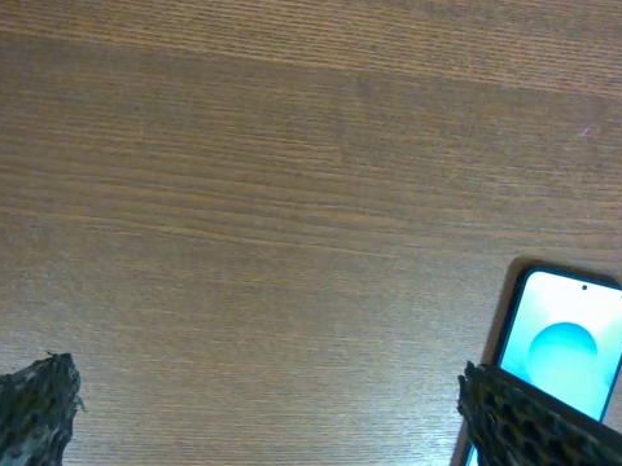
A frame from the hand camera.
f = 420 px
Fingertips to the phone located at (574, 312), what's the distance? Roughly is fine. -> about 10 inches
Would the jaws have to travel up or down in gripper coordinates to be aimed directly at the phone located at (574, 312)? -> down
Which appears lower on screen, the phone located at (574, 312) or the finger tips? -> the finger tips
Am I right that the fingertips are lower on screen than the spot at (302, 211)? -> yes
